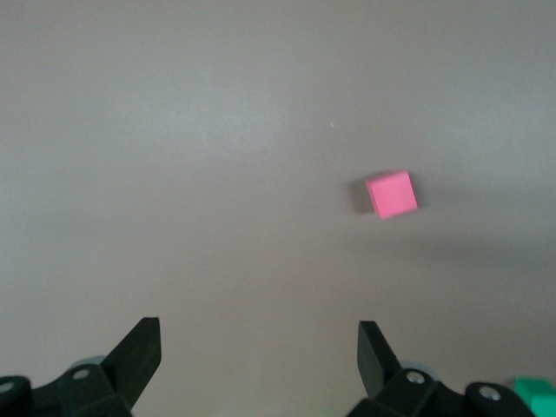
Is the red cube located at (391, 193) in excess of 800 mm from the lens? Reply YES or NO.
NO
Estimate the true distance between the point at (46, 299) and the red cube located at (391, 193). Answer in mm.
~732 mm
Need the closer of the point at (46, 299) and the point at (528, 173) to the camera.
the point at (528, 173)
I want to know how far the point at (482, 376) is from the camera. Answer in mm.
~627 mm
How far is the point at (11, 230) from where the picture was taken, in mm?
~693 mm
So how far is the point at (458, 24) from the point at (11, 230), in mm?
~918 mm
From the camera's viewpoint, is the point at (458, 24) closer in than the point at (60, 91)? Reply YES or NO.
YES
